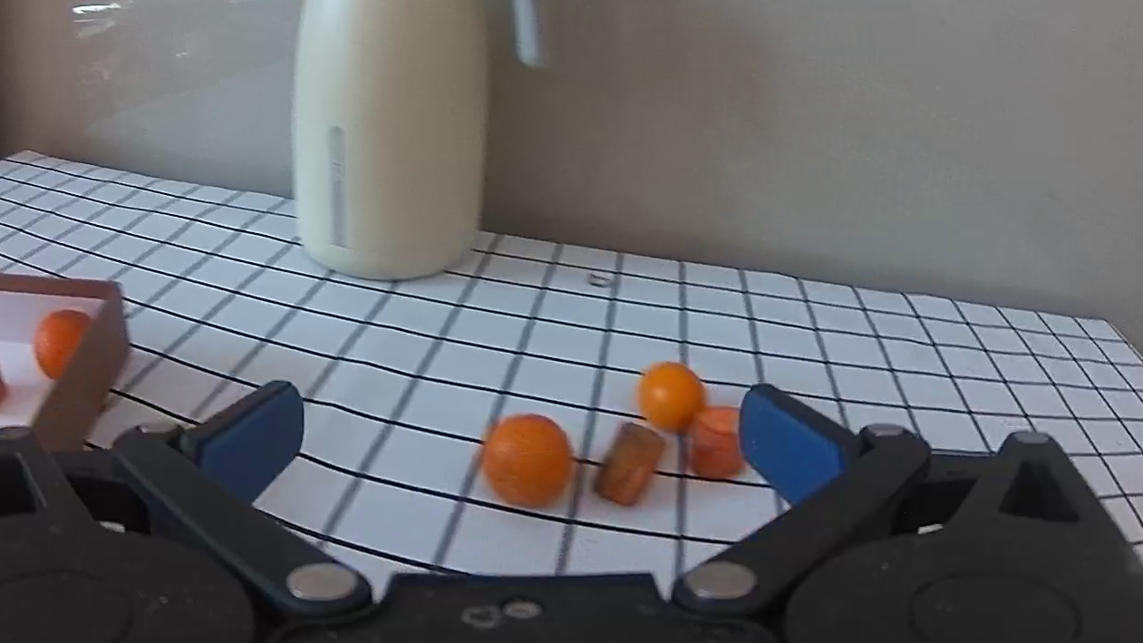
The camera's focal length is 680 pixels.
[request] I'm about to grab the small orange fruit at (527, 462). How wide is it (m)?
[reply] 0.039m
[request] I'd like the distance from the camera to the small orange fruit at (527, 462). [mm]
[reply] 266mm
